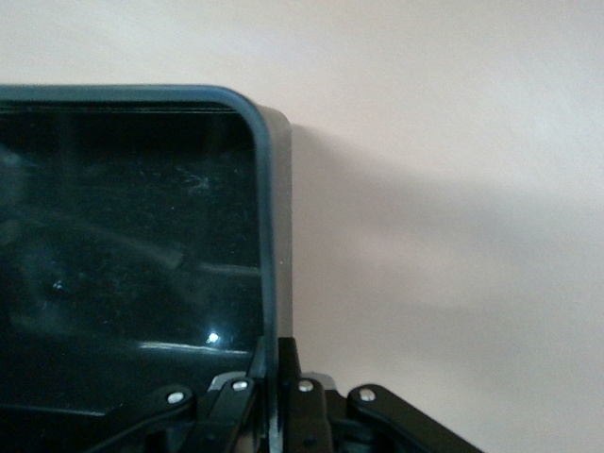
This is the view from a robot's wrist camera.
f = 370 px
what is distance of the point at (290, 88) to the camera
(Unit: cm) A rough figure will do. 22cm.
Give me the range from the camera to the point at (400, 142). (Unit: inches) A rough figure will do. 9in.
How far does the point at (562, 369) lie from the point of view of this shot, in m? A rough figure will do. 0.26m.
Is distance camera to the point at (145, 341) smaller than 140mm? No.
